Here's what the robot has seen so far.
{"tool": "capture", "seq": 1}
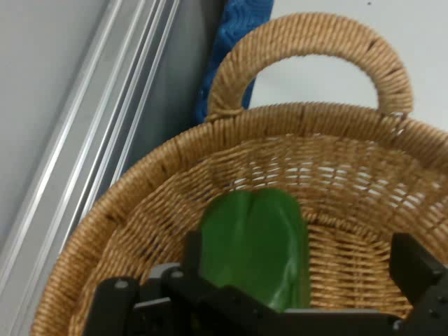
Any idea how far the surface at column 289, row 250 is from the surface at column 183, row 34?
approx. 55.9 cm
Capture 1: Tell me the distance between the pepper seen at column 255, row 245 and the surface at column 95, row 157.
approx. 24.7 cm
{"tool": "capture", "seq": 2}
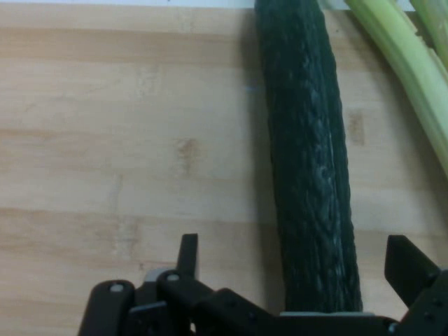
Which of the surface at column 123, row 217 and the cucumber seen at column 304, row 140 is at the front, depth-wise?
the cucumber seen at column 304, row 140
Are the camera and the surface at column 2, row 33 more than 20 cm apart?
yes
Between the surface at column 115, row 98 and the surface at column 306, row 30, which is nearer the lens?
the surface at column 306, row 30
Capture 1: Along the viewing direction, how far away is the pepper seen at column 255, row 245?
approx. 21.6 cm
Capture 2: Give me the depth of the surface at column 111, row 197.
approx. 24.1 cm
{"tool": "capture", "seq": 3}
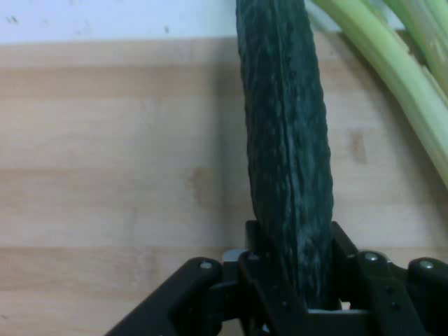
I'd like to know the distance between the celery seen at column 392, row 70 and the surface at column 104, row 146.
approx. 18.0 cm
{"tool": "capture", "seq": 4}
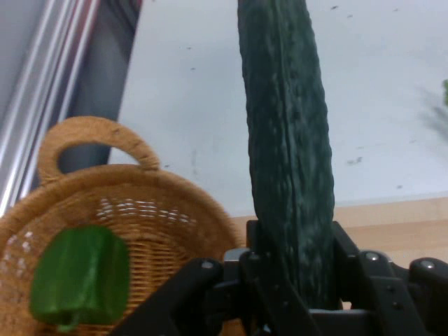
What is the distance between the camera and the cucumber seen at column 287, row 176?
approx. 14.7 cm
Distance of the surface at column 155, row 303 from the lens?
approx. 11.1 cm
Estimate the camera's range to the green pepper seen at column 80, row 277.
approx. 33.6 cm
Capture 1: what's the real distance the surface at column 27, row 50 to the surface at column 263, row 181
approx. 28.0 cm
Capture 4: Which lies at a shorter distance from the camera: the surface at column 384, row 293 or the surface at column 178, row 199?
the surface at column 384, row 293
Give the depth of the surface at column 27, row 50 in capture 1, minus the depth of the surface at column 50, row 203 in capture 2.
16.6 cm
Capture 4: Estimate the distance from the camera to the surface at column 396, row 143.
approx. 41.2 cm
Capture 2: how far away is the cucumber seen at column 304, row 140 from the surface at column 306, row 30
approx. 6.2 cm
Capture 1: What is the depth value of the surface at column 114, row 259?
approx. 24.1 cm
